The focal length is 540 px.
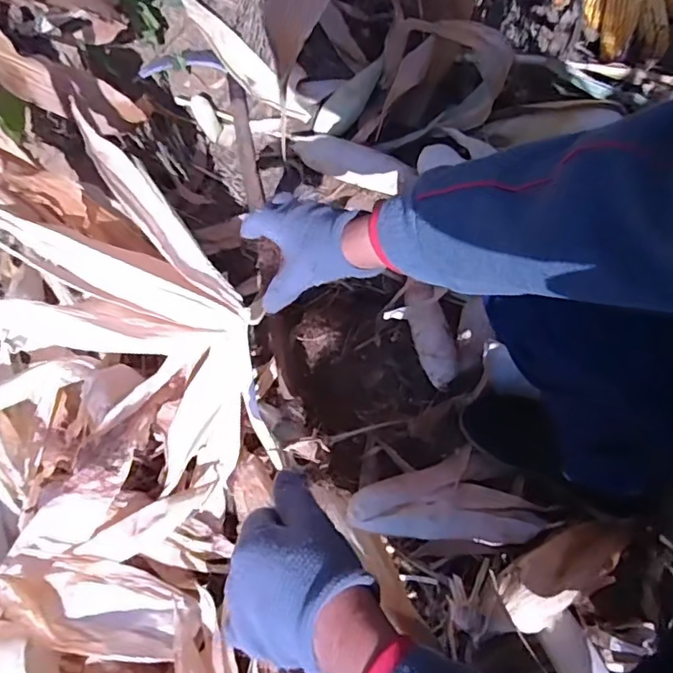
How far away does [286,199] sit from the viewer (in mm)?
507

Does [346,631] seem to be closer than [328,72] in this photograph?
Yes

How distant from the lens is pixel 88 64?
857 mm

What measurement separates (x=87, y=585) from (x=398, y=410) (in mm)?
414

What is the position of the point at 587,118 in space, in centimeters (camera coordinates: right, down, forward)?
(38.3, -33.3, 79.4)

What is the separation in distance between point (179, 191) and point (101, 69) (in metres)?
0.253

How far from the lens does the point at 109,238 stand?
1.863ft

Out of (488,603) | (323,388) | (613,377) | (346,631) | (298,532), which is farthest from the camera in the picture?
(323,388)

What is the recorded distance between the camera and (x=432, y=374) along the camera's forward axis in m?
0.707

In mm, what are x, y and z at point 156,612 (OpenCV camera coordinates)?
(-205, 318, 653)

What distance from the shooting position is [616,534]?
2.050ft

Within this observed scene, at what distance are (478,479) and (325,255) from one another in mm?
392

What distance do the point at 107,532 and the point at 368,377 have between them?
36.5cm

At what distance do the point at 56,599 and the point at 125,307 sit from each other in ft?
1.146

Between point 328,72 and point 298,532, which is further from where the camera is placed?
point 328,72

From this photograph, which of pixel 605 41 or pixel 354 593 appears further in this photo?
pixel 605 41

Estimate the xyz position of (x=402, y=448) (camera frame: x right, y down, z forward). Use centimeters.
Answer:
(8.9, 14.5, 70.9)

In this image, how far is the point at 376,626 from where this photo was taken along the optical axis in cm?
29.6

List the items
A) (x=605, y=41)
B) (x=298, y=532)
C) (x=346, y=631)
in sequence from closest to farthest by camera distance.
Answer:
(x=346, y=631)
(x=298, y=532)
(x=605, y=41)

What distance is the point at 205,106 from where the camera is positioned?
0.854 meters

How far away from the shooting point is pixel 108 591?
25.01 inches

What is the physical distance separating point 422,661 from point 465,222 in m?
0.257

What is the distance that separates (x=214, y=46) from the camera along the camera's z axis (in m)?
0.853
